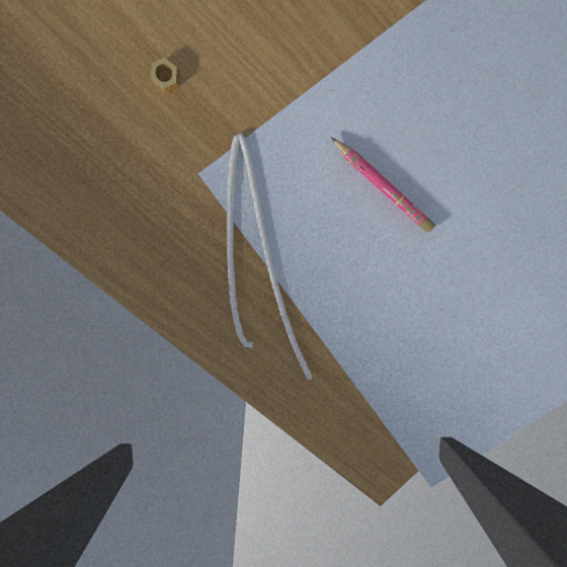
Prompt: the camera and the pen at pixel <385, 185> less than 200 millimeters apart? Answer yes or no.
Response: no

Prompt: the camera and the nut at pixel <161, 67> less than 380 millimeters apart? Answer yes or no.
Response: yes

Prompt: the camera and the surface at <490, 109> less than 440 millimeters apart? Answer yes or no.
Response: yes

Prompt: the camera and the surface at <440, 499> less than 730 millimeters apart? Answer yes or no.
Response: no

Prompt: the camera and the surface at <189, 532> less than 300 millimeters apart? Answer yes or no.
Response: no

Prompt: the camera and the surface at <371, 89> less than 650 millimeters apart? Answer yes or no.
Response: yes

